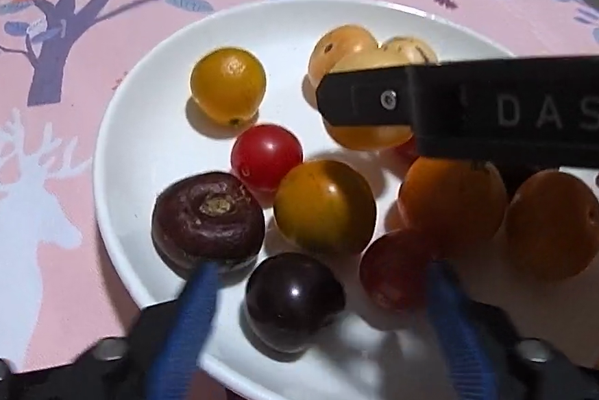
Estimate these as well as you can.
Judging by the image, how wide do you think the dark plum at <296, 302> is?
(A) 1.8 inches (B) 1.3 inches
B

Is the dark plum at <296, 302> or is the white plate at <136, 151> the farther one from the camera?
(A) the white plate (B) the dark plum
A

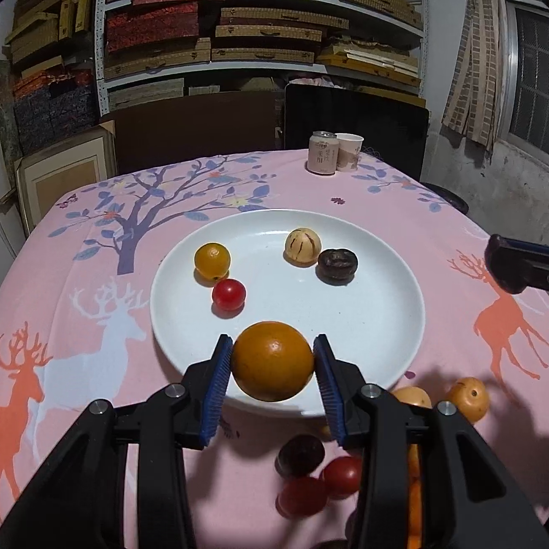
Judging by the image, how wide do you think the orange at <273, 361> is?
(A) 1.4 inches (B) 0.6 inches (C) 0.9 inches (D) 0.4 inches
A

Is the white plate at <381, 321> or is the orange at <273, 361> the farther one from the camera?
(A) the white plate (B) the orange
A

